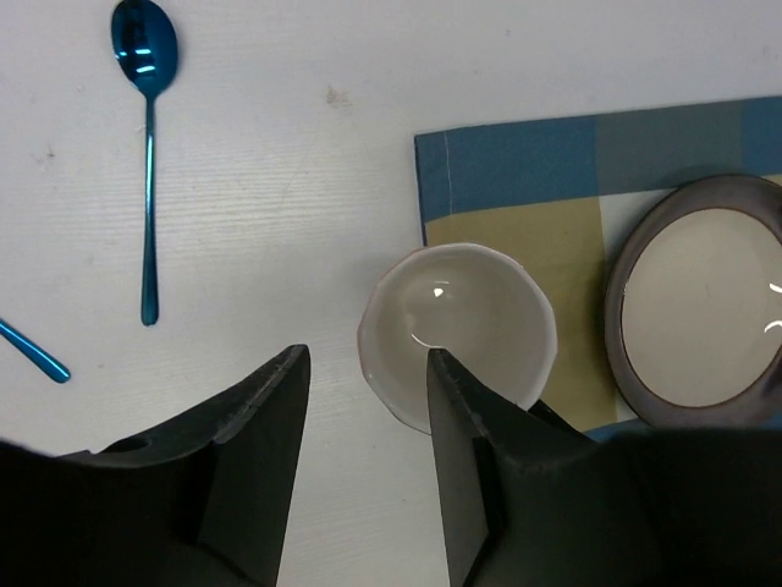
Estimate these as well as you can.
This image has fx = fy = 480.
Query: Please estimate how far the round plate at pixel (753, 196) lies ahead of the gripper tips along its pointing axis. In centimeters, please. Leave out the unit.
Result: 22.9
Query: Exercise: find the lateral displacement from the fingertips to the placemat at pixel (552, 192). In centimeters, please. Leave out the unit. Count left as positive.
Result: -13.5
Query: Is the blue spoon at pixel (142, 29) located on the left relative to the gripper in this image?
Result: yes
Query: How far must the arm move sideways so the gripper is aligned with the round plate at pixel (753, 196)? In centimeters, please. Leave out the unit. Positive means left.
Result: -30.2
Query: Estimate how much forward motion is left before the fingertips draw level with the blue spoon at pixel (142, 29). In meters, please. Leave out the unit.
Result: 0.230
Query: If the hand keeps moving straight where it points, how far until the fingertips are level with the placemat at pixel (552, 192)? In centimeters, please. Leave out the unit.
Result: 22.1
